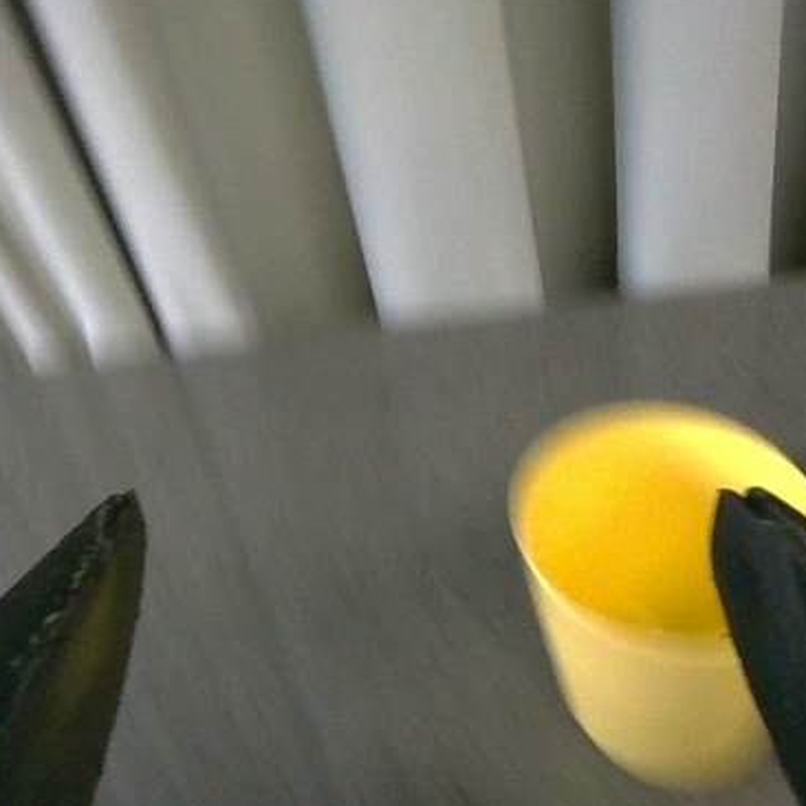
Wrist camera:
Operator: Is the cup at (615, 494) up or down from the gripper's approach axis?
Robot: down
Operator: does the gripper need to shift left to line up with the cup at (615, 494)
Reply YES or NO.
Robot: NO
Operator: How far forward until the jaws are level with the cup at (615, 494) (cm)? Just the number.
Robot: 11.9
